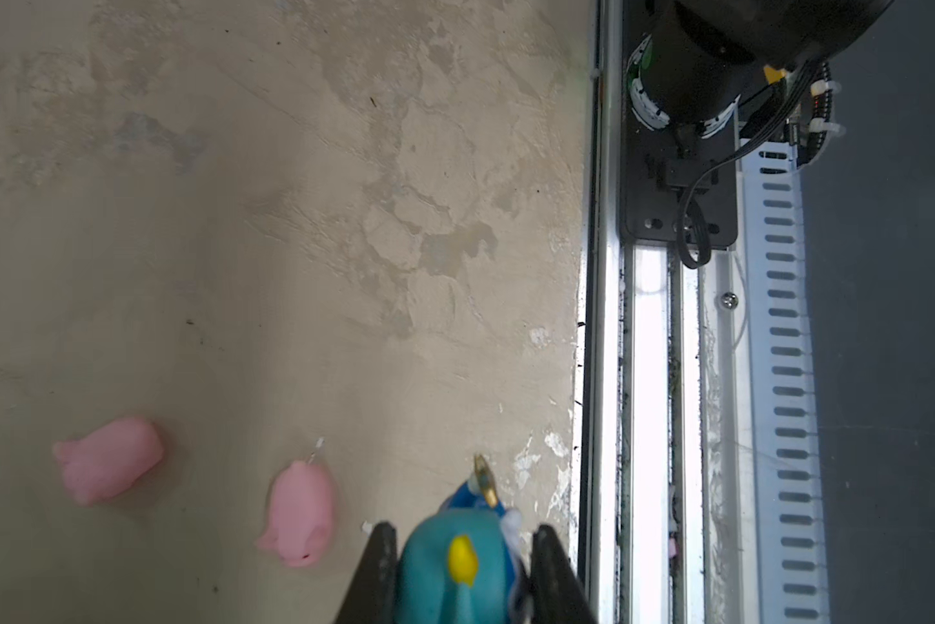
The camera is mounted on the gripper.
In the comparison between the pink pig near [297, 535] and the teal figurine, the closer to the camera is the teal figurine.
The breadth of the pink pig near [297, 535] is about 0.03 meters.
